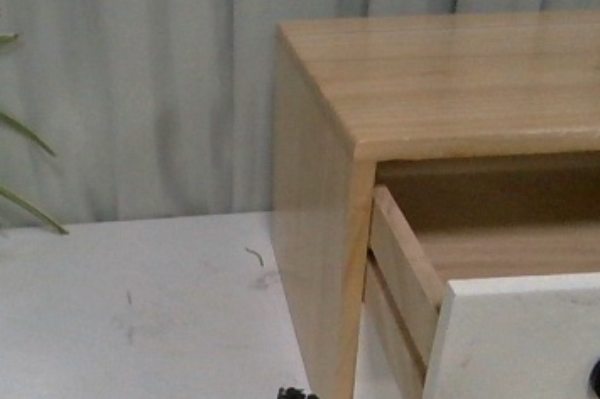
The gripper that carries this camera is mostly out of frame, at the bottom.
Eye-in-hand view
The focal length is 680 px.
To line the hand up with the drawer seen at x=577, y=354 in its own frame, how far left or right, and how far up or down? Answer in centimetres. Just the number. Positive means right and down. (13.0, 9.5)
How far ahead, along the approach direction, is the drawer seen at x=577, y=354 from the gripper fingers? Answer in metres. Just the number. 0.127
